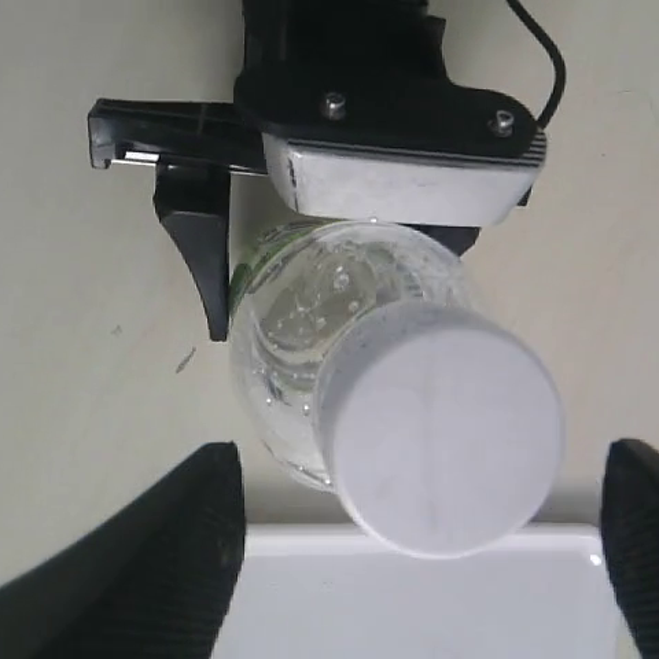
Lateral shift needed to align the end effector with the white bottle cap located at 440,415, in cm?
right: 0.2
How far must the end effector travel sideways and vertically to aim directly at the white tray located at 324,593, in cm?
left: 4.7, down: 18.6
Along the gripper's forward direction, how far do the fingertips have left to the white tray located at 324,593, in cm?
17.3
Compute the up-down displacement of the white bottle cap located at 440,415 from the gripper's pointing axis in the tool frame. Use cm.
up: 1.9
